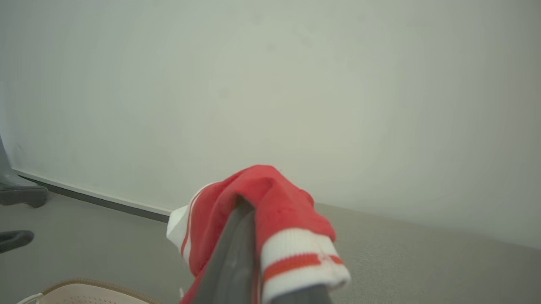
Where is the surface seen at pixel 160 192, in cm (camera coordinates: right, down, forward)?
(-43.2, 9.4, 79.6)

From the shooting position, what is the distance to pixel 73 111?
71.4cm

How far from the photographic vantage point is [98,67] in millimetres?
643

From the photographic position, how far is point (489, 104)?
0.517 meters

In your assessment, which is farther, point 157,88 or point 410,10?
point 157,88

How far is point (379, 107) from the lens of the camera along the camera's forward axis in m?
0.571

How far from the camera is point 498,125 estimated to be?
53.3 cm

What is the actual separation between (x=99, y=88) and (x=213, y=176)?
48.0cm

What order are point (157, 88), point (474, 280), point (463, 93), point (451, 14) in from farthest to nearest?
point (157, 88)
point (463, 93)
point (451, 14)
point (474, 280)

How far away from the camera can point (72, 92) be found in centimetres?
68.6

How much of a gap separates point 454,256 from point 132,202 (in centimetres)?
106.0

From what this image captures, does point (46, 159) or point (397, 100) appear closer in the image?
point (397, 100)

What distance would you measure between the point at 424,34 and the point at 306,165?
450 millimetres

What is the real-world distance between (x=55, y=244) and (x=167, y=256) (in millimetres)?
361

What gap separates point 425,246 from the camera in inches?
18.39

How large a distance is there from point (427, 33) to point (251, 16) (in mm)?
441

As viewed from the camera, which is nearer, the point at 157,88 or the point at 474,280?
the point at 474,280

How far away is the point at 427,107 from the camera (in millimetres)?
550

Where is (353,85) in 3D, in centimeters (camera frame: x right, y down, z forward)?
(22.3, -22.8, 55.9)

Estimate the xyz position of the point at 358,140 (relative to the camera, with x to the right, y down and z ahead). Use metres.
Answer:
(0.260, -0.083, 0.616)

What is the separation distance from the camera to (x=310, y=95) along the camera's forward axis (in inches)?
23.08

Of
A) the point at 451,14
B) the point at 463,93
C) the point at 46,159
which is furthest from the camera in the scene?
the point at 46,159

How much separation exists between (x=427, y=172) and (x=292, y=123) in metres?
0.441
